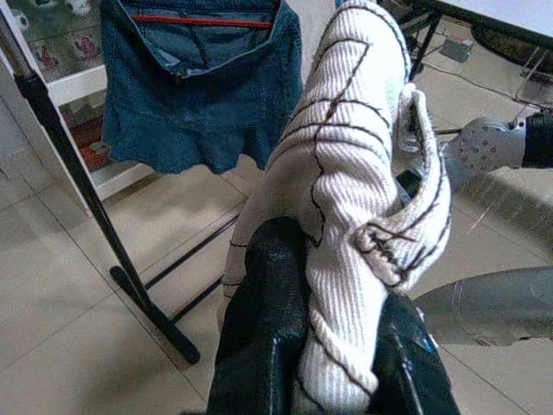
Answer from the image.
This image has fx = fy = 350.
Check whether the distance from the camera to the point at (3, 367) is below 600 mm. no
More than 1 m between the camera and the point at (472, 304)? no
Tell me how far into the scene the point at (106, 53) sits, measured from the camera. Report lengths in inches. 24.8
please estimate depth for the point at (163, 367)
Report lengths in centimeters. 87.7
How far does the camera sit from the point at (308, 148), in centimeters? 7.7
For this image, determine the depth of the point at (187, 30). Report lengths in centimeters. 61.1
